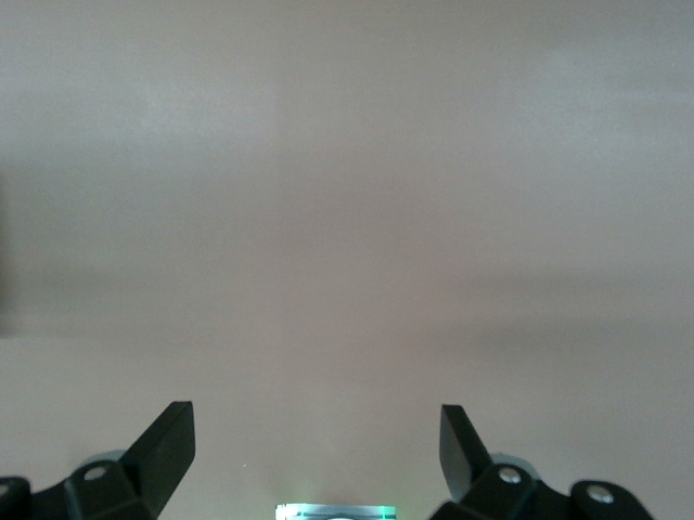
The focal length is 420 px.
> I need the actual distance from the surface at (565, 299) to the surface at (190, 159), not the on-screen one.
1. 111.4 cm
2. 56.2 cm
2
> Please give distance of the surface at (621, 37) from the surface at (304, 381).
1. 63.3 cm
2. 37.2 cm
1
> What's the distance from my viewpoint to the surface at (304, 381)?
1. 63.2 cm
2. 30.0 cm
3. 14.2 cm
1
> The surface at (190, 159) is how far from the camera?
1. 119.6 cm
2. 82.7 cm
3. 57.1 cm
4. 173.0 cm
3
